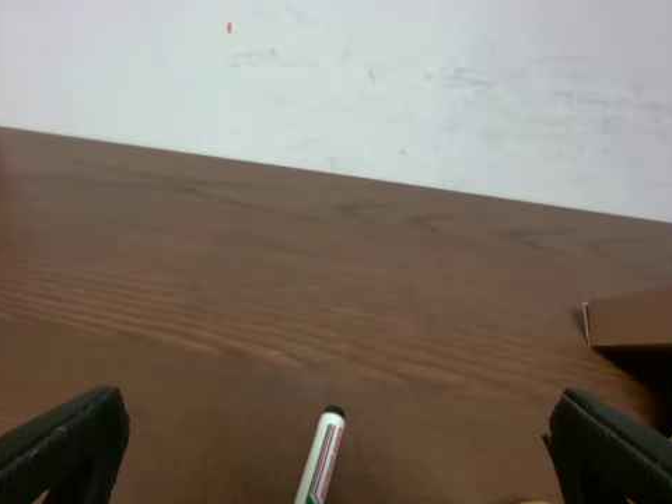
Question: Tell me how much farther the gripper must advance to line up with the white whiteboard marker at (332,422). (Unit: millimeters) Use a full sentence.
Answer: For the fingertips to be even with the white whiteboard marker at (332,422), the arm must advance 127mm.

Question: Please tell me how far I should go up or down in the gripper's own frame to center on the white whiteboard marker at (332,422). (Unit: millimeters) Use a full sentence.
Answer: The TCP, moving up or down in gripper coordinates to center on the white whiteboard marker at (332,422), needs to go 137mm down.

